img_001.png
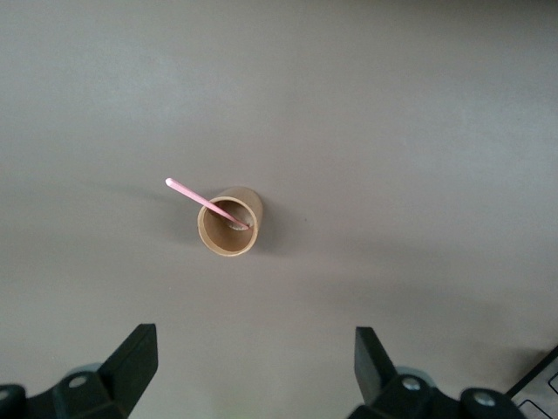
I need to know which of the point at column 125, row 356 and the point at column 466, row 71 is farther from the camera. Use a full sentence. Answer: Of the point at column 125, row 356 and the point at column 466, row 71, the one sitting further away is the point at column 466, row 71.
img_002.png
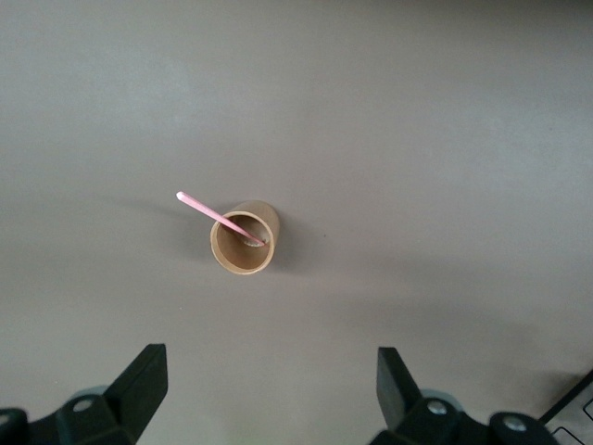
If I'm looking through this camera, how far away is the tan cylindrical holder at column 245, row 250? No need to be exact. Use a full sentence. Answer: The camera is separated from the tan cylindrical holder at column 245, row 250 by 53 cm.
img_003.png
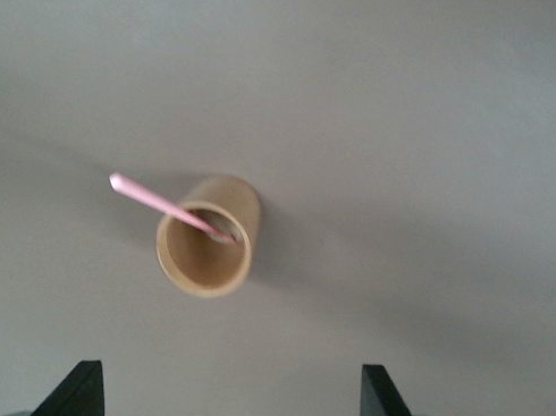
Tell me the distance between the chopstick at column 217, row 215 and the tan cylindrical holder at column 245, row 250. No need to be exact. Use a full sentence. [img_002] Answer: The estimated distance from the tan cylindrical holder at column 245, row 250 to the chopstick at column 217, row 215 is 13 cm.
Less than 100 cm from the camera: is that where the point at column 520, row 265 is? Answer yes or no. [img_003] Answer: Yes
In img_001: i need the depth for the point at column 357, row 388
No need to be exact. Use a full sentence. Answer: The camera sees the point at column 357, row 388 at a depth of 64 cm.
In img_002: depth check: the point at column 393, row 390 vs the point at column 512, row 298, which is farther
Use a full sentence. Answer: Between the point at column 512, row 298 and the point at column 393, row 390, the one that lies farther from the camera is the point at column 512, row 298.
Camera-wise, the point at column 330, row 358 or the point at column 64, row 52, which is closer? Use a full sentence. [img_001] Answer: Depth-wise, of the point at column 330, row 358 and the point at column 64, row 52, the nearer is the point at column 64, row 52.
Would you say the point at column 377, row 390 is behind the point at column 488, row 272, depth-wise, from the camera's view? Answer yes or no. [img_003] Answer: No
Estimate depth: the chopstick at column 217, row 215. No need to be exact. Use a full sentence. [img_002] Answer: The chopstick at column 217, row 215 appears at a camera distance of 42 cm.
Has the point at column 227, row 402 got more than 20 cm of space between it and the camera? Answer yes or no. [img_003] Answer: Yes
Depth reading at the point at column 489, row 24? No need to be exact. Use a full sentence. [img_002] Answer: The distance from the camera to the point at column 489, row 24 is 51 cm.
